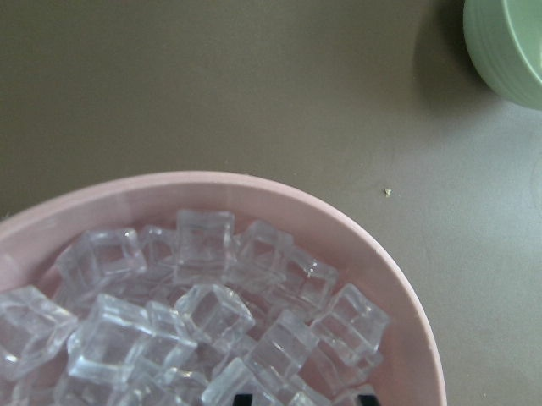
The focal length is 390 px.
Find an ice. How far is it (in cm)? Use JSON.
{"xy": [36, 326], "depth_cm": 13.7}
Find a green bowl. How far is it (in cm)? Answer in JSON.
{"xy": [503, 29], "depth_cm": 23.4}
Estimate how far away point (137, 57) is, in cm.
21.2
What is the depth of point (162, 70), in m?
0.22
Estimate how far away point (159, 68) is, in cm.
21.6
